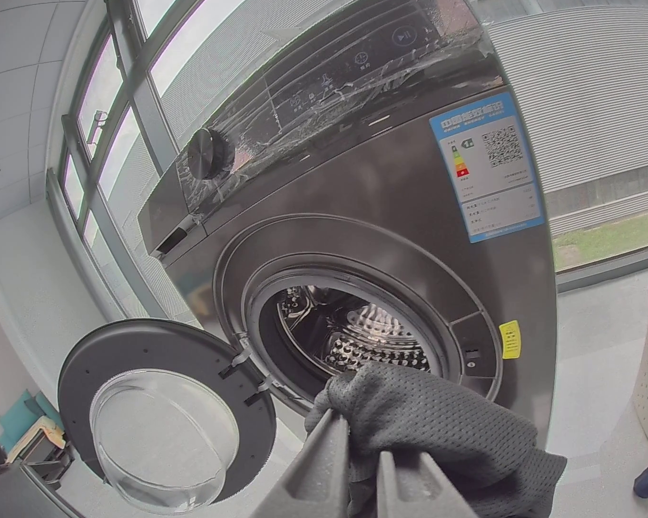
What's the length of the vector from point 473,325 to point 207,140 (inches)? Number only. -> 14.0
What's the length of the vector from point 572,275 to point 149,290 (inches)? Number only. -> 128.9
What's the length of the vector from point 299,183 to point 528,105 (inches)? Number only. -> 37.6
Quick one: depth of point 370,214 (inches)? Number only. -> 8.9
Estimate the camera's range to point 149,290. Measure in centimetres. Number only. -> 231.2
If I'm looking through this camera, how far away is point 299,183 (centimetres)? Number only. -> 24.3
